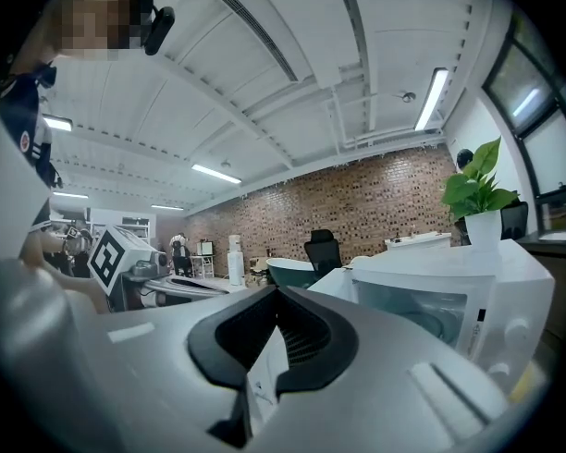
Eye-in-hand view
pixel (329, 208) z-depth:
2760 mm
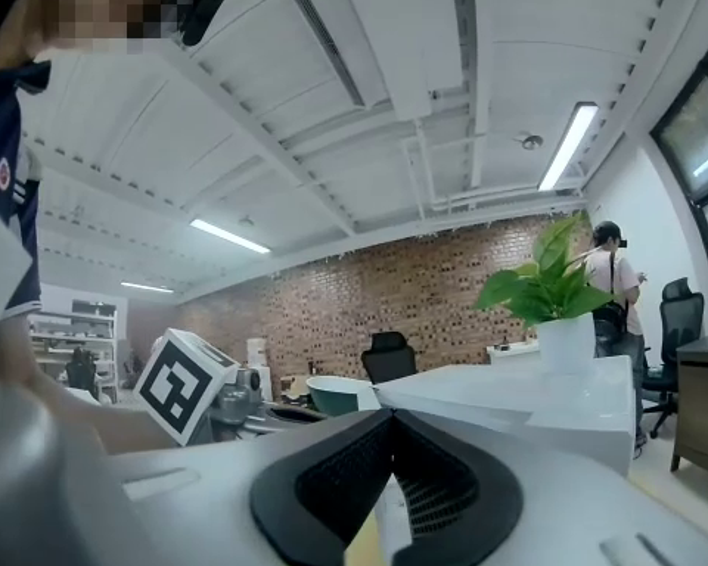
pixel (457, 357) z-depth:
2449 mm
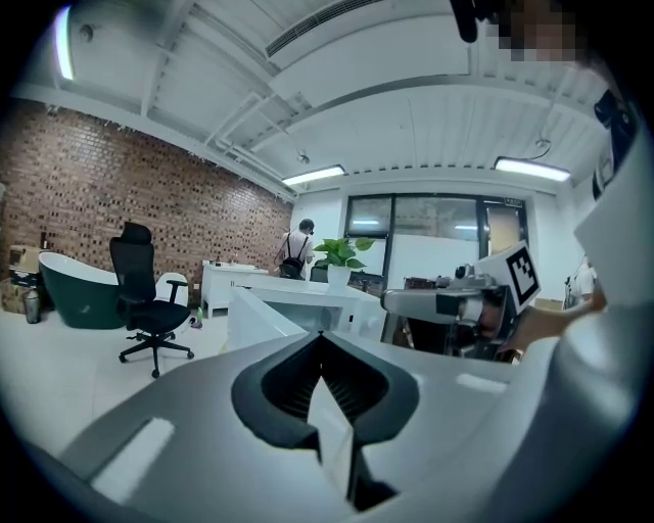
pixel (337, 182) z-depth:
3013 mm
